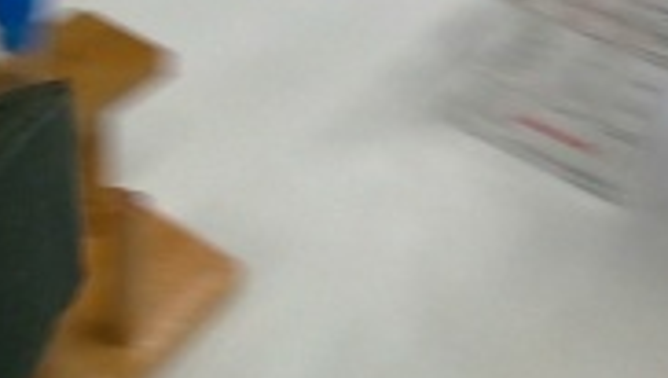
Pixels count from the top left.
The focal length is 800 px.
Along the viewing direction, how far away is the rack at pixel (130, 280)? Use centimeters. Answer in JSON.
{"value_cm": 22.1}
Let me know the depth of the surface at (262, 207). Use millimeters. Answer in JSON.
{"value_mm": 309}
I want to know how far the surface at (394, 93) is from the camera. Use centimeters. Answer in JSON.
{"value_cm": 37.6}
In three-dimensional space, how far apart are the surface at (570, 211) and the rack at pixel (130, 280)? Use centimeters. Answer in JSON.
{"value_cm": 19.2}
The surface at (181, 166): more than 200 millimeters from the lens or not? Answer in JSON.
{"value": true}
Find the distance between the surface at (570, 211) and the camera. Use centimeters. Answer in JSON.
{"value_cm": 33.5}
